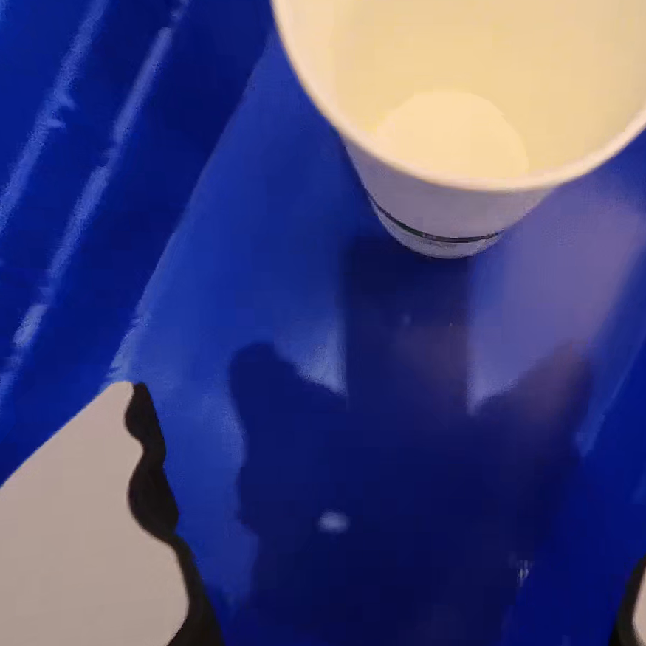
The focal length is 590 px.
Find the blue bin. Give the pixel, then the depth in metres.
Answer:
(31, 204), 0.184 metres

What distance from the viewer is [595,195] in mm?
233

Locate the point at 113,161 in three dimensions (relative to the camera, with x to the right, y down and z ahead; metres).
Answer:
(-0.060, -0.046, 0.204)

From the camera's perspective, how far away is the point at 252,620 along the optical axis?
228 millimetres

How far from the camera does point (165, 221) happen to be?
0.797ft

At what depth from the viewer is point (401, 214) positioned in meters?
0.183

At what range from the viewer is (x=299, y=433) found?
236 mm

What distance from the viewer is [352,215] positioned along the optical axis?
0.244m

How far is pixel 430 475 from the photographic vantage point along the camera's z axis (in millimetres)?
227

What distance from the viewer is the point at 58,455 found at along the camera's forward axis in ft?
0.334
